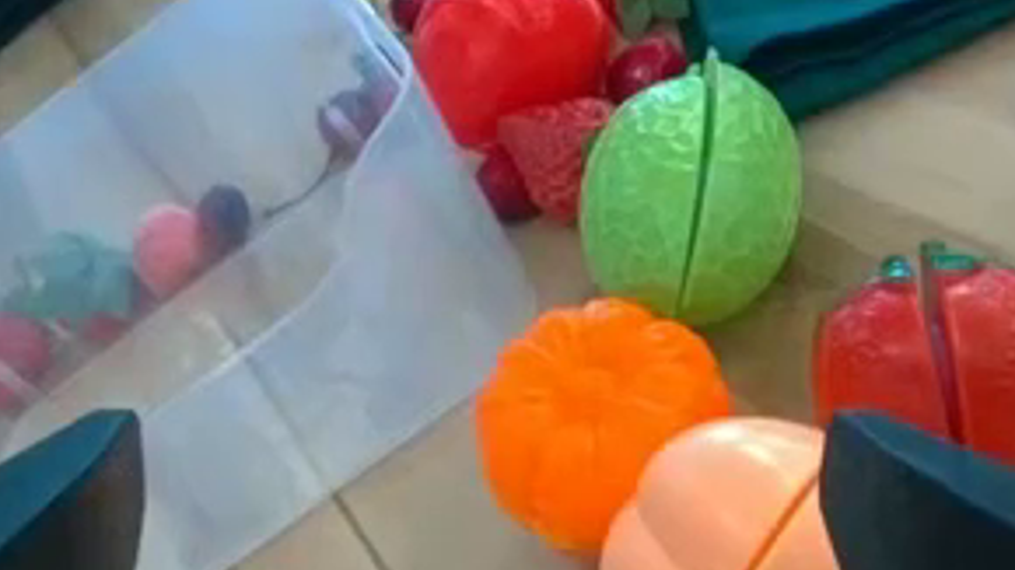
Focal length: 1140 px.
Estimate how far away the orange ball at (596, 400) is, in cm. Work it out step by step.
True size ≈ 4.9 cm
Edge pixels: (502, 502), (669, 322)
Apparent size = √((669 - 502)² + (502 - 322)²) = 246 px
Depth = focal length · true size / apparent size = 1140 · 4.9 / 246 = 22.7 cm
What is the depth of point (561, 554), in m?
0.245
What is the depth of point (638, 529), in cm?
19.1
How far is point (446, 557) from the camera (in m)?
0.261
